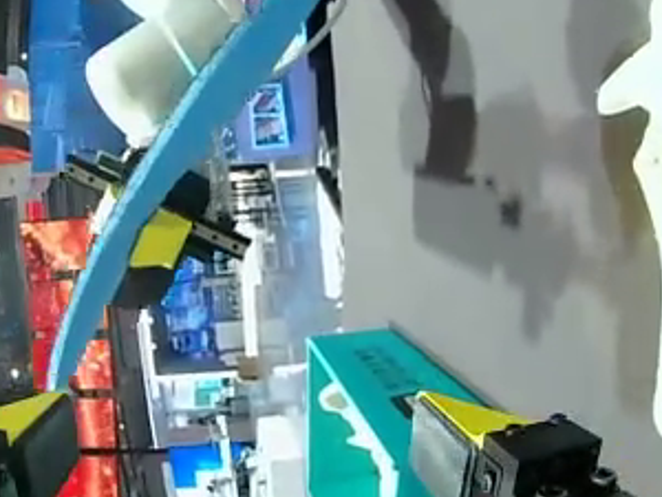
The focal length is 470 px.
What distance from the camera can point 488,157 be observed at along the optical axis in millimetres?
455

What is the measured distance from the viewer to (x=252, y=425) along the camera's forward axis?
648.1 cm

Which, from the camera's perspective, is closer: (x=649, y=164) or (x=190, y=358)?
(x=649, y=164)

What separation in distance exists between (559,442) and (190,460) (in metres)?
7.105

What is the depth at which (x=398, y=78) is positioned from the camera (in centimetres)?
63.8

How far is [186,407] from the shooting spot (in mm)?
6289

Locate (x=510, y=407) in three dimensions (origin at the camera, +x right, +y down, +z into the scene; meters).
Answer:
(0.189, 0.162, 0.438)

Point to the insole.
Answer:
[204, 124]

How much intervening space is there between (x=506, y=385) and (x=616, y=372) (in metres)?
0.158

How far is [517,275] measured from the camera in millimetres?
427

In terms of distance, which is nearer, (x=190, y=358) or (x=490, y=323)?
(x=490, y=323)

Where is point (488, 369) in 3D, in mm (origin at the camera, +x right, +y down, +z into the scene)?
(174, 131, 478)

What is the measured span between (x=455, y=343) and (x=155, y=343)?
630.4 cm

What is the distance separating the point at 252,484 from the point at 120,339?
277.9cm

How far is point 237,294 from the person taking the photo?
642.7cm

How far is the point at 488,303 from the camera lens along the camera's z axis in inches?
18.87

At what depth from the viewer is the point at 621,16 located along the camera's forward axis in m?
0.256

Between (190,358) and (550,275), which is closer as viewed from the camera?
(550,275)
